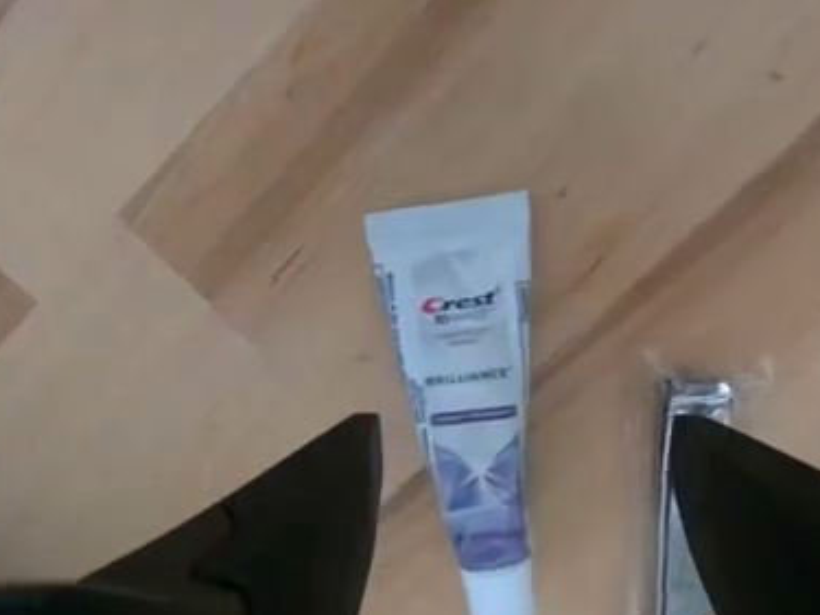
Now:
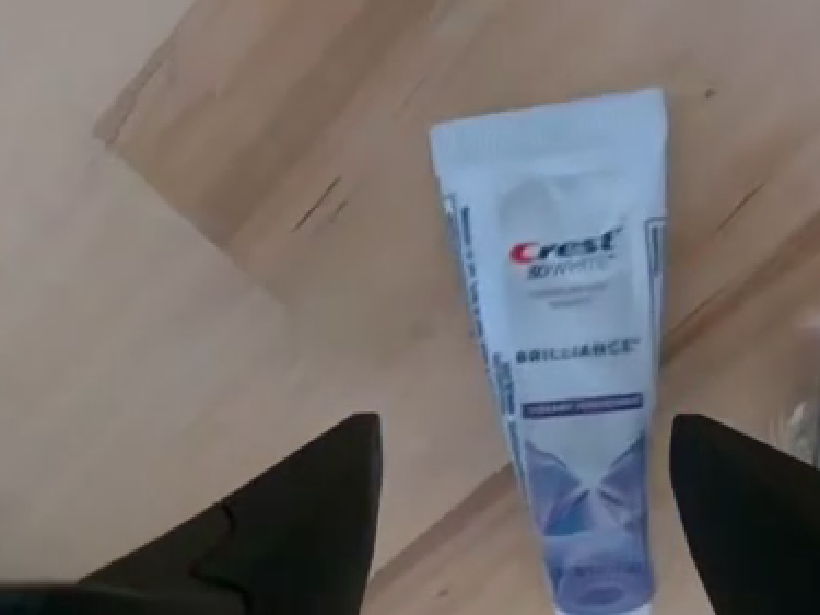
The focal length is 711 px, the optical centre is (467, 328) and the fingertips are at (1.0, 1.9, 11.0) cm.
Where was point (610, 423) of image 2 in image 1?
[492, 428]
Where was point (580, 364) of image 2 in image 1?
[471, 385]
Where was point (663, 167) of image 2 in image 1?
[529, 245]
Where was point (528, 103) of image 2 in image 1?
[435, 200]
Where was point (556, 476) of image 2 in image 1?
[455, 467]
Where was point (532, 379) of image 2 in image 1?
[438, 397]
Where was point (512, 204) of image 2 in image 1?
[423, 271]
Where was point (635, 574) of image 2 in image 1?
[515, 537]
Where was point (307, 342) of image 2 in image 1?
[270, 372]
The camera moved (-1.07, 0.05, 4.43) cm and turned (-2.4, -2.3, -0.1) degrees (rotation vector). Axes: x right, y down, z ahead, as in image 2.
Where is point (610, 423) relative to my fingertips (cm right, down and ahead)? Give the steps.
Match in image 1: (492, 428)
Lens distortion: small
With the camera's turn undone = (492, 428) rotated by (2.4, 2.3, 0.1) degrees = (520, 398)
Disparity in x = 520 - 610 = -90 px
Pixels from centre = 520 - 467 = 53 px
Depth = (focal length · move right - pixels from centre · move ahead) / disparity = (711 · (-1.07) - 53 · 4.43) / (-90) = (-760.77 - 234.79) / (-90) = -995.56 / (-90) = 11.1 cm
Right of the camera = (x - centre x) · depth / focal length = (610 - 467) · 11.1 / 711 = 2.2 cm
Down from the camera = (y - centre y) · depth / focal length = (423 - 328) · 11.1 / 711 = 1.5 cm
Offset = (right, down, depth) - fingertips = (2.2, 1.5, 11.1) - (1.0, 1.9, 11.0) = (1.2, -0.4, 0.1) cm
Between the fingers? yes
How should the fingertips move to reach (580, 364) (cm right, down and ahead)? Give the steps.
Match in image 1: (471, 385)
Lens distortion: small
With the camera's turn undone = (471, 385) rotated by (2.4, 2.3, 0.1) degrees = (499, 355)
Disparity in x = 499 - 580 = -81 px
Pixels from centre = 499 - 467 = 32 px
Depth = (focal length · move right - pixels from centre · move ahead) / disparity = (711 · (-1.07) - 32 · 4.43) / (-81) = (-760.77 - 141.76) / (-81) = -902.53 / (-81) = 11.1 cm
Right of the camera = (x - centre x) · depth / focal length = (580 - 467) · 11.1 / 711 = 1.8 cm
Down from the camera = (y - centre y) · depth / focal length = (364 - 328) · 11.1 / 711 = 0.6 cm
Offset = (right, down, depth) - fingertips = (1.8, 0.6, 11.1) - (1.0, 1.9, 11.0) = (0.8, -1.3, 0.1) cm
Between the fingers? maybe
